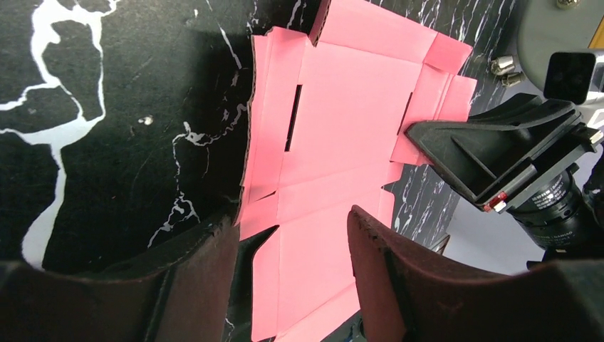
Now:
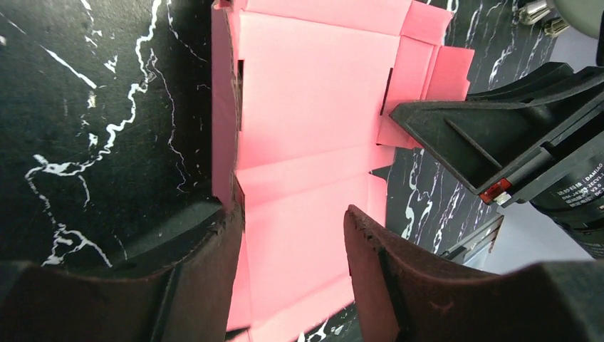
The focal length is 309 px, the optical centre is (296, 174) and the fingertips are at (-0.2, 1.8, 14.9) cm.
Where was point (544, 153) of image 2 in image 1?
[531, 167]
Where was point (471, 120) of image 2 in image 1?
[472, 138]
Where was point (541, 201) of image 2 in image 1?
[523, 206]
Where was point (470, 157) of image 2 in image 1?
[470, 170]
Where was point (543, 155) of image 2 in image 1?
[530, 169]
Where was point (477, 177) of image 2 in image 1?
[474, 187]
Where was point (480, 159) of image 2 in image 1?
[478, 171]
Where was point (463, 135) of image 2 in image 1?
[466, 151]
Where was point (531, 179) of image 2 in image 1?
[522, 189]
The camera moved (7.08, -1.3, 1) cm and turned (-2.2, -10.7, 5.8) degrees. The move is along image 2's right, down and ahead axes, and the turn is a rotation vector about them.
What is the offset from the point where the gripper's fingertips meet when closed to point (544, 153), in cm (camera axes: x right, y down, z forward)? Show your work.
Match in image 1: (531, 167)
Lens distortion: small
Without the rotation = (531, 167) rotated by (2.2, 10.7, -5.8) degrees = (637, 121)
Disparity in x = 637 - 544 = 93 px
Pixels from centre = 637 - 296 = 341 px
Depth = (focal length * move right - pixels from centre * move ahead) / disparity = (309 * 7.08 - 341 * 1) / 93 = (2187.72 - 341) / 93 = 1846.72 / 93 = 19.9 cm
Right of the camera ≈ 16.2 cm
Down from the camera ≈ -1.3 cm
From the fingertips = (right, down, depth) - fingertips = (16.2, -1.3, 19.9) - (-0.2, 1.8, 14.9) = (16.4, -3.1, 5.0) cm
If I closed now, would that point be between the fingertips? no
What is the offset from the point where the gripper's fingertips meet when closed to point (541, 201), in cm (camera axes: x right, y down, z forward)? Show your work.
Match in image 1: (523, 206)
Lens distortion: small
Without the rotation = (523, 206) rotated by (2.2, 10.7, -5.8) degrees = (629, 168)
Disparity in x = 629 - 541 = 88 px
Pixels from centre = 629 - 296 = 333 px
Depth = (focal length * move right - pixels from centre * move ahead) / disparity = (309 * 7.08 - 333 * 1) / 88 = (2187.72 - 333) / 88 = 1854.72 / 88 = 21.1 cm
Right of the camera ≈ 17.0 cm
Down from the camera ≈ 1.9 cm
From the fingertips = (right, down, depth) - fingertips = (17.0, 1.9, 21.1) - (-0.2, 1.8, 14.9) = (17.2, 0.1, 6.2) cm
If I closed now, would that point be between the fingertips? no
